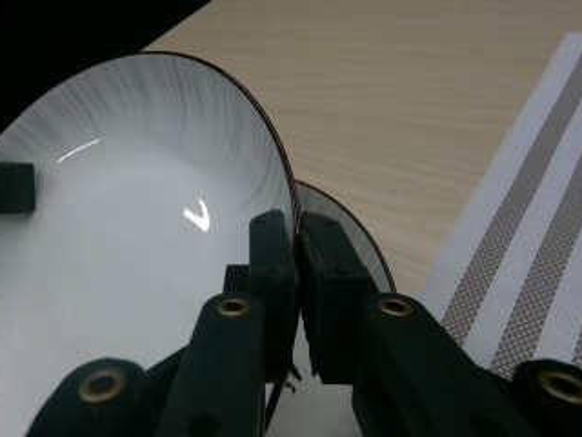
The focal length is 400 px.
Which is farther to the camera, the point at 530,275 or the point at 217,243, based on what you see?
the point at 530,275

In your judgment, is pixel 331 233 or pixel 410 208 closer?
pixel 331 233

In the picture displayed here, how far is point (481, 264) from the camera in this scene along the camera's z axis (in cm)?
19.1

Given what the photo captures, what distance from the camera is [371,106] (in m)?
0.296

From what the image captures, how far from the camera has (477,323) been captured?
0.173m

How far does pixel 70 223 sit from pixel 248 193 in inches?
3.95

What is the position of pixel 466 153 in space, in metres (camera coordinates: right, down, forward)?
(0.103, -0.038, 0.242)

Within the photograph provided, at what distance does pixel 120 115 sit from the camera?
168 millimetres

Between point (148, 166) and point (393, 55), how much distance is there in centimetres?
25.3

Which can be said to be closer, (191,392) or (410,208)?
(191,392)

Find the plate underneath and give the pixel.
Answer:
(346, 226)

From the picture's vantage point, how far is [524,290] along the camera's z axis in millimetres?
179

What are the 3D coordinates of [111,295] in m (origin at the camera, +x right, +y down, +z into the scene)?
(-0.075, 0.032, 0.158)

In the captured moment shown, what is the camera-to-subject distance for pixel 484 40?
0.319 metres

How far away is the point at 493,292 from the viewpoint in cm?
18.1

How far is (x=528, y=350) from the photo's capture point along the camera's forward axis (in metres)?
0.162

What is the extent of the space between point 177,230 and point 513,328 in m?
0.142

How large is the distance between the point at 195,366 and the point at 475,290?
0.527 ft
